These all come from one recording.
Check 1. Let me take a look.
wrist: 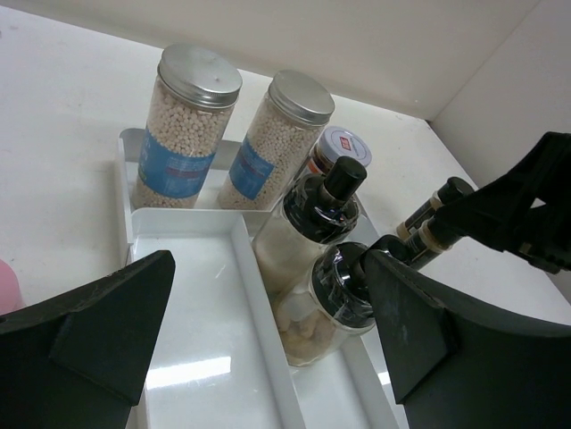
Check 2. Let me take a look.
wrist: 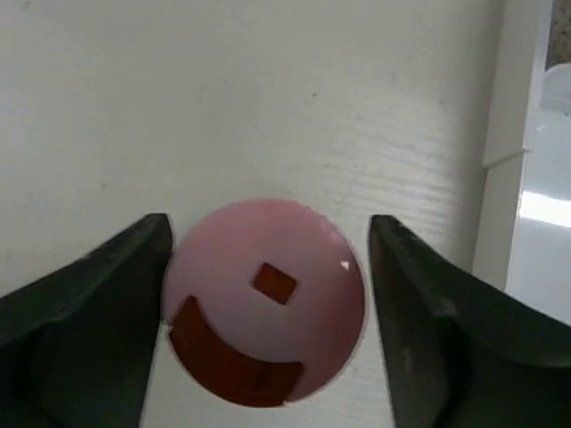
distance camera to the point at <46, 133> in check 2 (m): 0.248
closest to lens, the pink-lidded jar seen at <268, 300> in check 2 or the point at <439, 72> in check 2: pink-lidded jar seen at <268, 300> in check 2
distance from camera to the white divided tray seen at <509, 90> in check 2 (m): 0.231
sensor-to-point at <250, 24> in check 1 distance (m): 0.566
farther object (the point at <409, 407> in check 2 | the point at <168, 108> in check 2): point at <168, 108> in check 2
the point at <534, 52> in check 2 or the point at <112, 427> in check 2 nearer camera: point at <112, 427> in check 2
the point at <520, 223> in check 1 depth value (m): 0.277
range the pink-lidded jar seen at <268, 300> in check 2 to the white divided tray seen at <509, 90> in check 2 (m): 0.148
